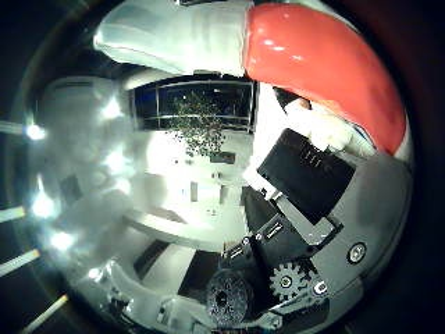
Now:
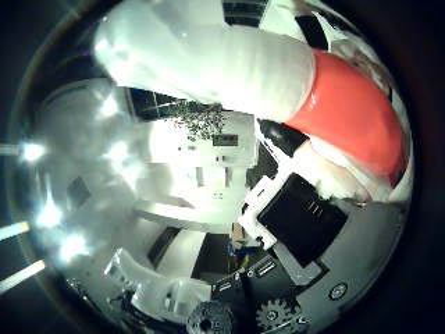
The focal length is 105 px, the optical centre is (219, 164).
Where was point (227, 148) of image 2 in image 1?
[224, 165]
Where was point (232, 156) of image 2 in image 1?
[228, 174]
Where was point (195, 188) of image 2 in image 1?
[188, 203]
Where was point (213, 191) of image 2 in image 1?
[206, 207]
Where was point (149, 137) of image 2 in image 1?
[148, 146]
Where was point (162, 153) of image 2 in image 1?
[158, 165]
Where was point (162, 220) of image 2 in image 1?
[151, 232]
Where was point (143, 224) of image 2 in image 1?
[132, 234]
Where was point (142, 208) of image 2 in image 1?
[132, 217]
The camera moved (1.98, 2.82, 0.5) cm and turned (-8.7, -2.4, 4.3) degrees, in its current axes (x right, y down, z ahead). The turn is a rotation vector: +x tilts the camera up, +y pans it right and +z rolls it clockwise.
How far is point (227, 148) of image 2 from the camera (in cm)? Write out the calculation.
In image 1: (224, 165)
Lens distortion: small
With the camera's turn undone = (224, 165) rotated by (8.7, 2.4, -4.3) degrees = (228, 148)
Parallax in x = 228 − 227 = 1 px, too small to triangulate
Depth ≈ 328.6 cm
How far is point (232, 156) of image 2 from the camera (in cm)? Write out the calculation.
In image 1: (228, 174)
Lens distortion: small
With the camera's turn undone = (228, 174) rotated by (8.7, 2.4, -4.3) degrees = (233, 157)
Parallax in x = 233 − 232 = 1 px, too small to triangulate
Depth ≈ 337.2 cm
